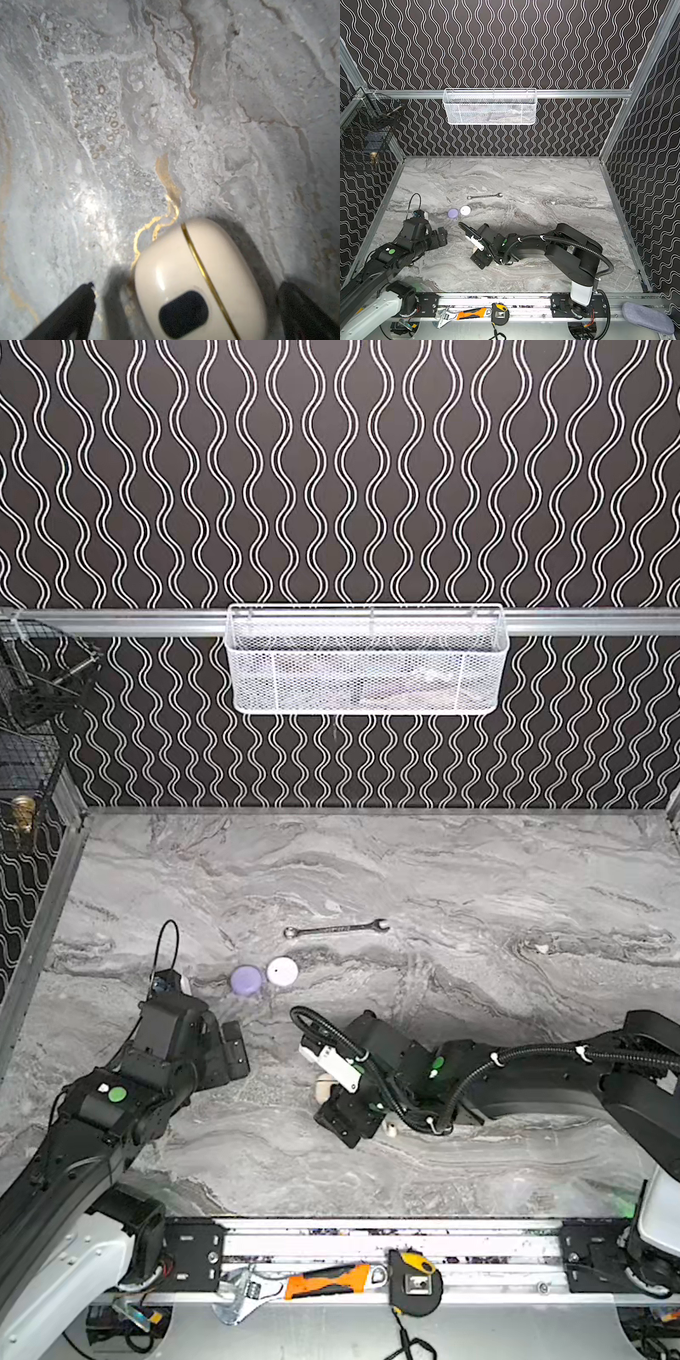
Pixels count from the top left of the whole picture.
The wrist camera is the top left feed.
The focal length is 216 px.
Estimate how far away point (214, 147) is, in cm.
11.1
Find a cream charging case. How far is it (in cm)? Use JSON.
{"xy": [199, 293], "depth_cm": 8.3}
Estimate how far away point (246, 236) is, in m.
0.103
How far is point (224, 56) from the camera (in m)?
0.117
